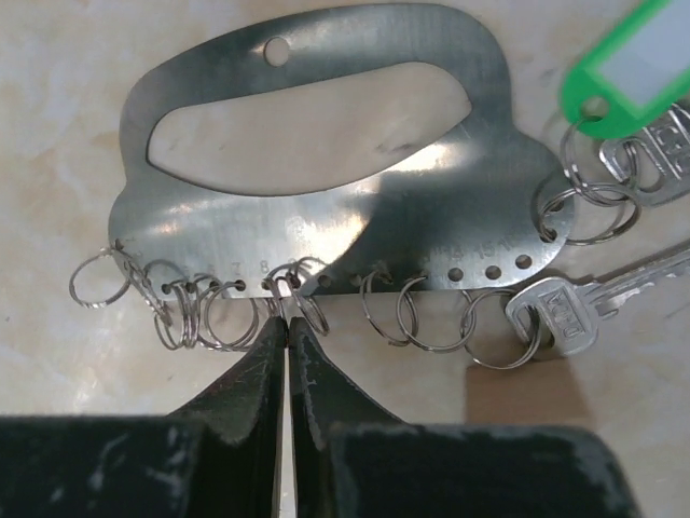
Is point (445, 201) more in the foreground than point (35, 160)? (yes/no) yes
So how far away from us is point (477, 68) in this picture? Answer in m. 0.125 m
which one is more distant point (29, 276) or point (654, 386) point (29, 276)
